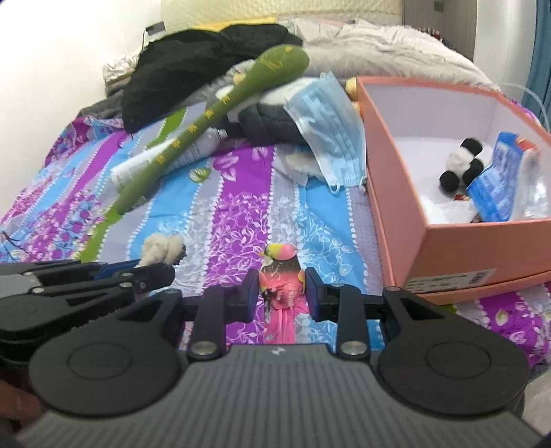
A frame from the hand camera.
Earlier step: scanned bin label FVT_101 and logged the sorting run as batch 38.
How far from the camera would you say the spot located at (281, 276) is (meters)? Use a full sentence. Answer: Looking through the camera, the spot located at (281, 276) is about 0.134 m away.
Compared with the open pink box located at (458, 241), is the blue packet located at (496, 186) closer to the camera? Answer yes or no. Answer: no
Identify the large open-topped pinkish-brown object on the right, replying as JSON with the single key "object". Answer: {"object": "cardboard box"}
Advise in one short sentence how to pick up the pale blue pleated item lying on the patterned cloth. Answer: Pinch a fold of it gently and lift slowly so that the thin material doesn't tear or snag.
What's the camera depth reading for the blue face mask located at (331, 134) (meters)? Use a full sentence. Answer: The blue face mask located at (331, 134) lies at roughly 0.369 m from the camera.
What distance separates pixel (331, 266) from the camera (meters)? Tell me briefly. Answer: Pixel (331, 266) has a depth from the camera of 0.254 m.
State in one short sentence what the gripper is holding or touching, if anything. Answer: The gripper seems to have a small red or pink object with a yellowish top between its jaw tips.
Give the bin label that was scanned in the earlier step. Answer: FVT_101
